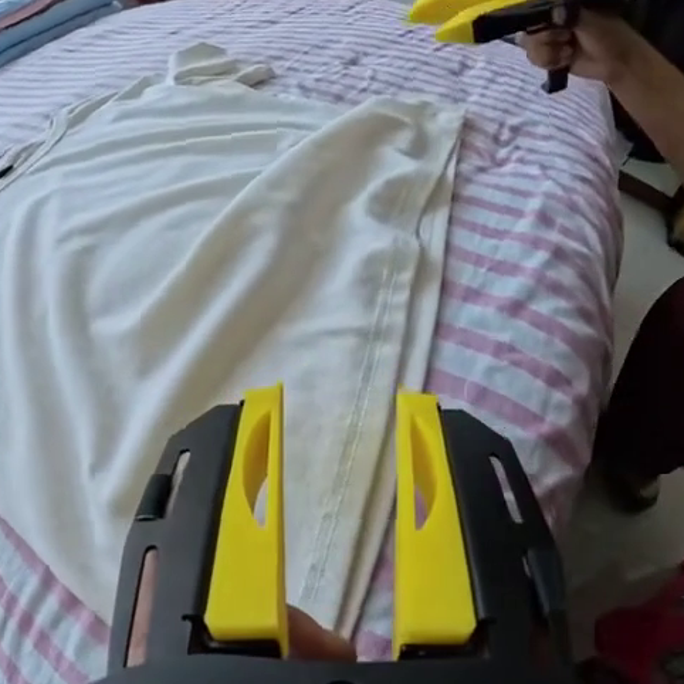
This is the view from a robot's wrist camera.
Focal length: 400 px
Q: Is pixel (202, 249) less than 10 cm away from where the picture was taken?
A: No.
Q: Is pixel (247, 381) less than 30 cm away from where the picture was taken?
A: Yes.
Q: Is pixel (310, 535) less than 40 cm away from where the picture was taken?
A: Yes.
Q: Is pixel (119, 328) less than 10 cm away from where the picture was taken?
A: No.
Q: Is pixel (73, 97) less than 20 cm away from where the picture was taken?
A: No.
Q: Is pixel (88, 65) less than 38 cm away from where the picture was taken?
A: No.
